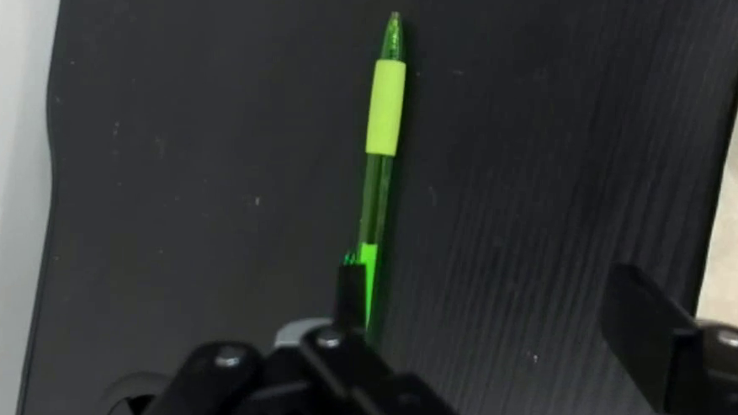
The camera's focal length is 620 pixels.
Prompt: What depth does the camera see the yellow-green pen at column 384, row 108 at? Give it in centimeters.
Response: Somewhere near 22.1 centimeters.

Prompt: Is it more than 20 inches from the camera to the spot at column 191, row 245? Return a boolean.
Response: false

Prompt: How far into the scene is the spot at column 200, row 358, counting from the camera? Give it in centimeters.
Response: I'd estimate 11.2 centimeters.

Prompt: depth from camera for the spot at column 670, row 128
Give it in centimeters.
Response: That's 19.5 centimeters.

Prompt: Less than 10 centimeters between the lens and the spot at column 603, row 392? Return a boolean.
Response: false

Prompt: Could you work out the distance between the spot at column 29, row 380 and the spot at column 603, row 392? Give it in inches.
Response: It's about 9.8 inches.

